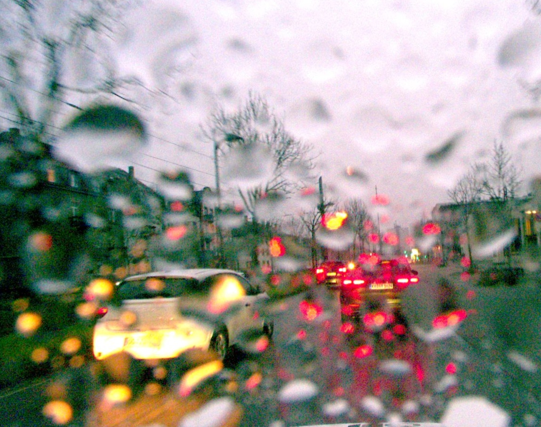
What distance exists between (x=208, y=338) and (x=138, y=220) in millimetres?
67958

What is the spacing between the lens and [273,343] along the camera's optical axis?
8.81m

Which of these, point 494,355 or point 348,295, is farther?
point 348,295

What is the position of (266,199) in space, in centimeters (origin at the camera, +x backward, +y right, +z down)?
(-2242, 2, -63)

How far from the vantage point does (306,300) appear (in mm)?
9297

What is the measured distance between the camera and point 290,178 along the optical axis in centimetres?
2232

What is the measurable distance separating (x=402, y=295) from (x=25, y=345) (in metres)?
6.98

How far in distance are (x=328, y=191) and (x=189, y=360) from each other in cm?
2891

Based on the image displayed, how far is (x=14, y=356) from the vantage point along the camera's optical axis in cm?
841

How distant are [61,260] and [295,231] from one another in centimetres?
3213

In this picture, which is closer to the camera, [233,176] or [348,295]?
[348,295]

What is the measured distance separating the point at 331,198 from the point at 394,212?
25071mm

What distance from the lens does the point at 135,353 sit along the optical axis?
5944 millimetres

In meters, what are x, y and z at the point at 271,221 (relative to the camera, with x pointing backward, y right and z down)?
(-62.10, 0.78, 1.15)

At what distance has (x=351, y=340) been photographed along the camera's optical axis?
9.04 meters

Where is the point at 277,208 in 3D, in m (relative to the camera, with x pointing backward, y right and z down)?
(-63.00, 1.55, -0.61)

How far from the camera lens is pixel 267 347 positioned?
8.32 m

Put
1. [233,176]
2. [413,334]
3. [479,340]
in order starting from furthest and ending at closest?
[233,176], [413,334], [479,340]

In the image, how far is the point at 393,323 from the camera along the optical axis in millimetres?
8921

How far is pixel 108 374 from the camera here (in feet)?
20.6

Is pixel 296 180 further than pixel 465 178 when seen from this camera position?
No

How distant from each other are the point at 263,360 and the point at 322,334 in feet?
6.72

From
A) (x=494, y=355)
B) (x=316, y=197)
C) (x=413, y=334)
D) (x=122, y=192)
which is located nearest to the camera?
(x=494, y=355)
